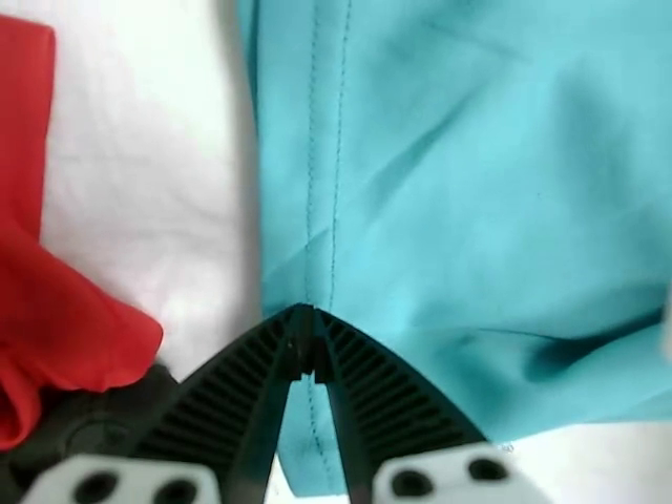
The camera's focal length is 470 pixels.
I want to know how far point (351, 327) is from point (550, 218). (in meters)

0.068 meters.

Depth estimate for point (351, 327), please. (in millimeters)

116 millimeters.

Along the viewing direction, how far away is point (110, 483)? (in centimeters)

7.3 centimeters.

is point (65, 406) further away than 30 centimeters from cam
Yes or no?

No.

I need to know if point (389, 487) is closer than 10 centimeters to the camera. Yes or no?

Yes.

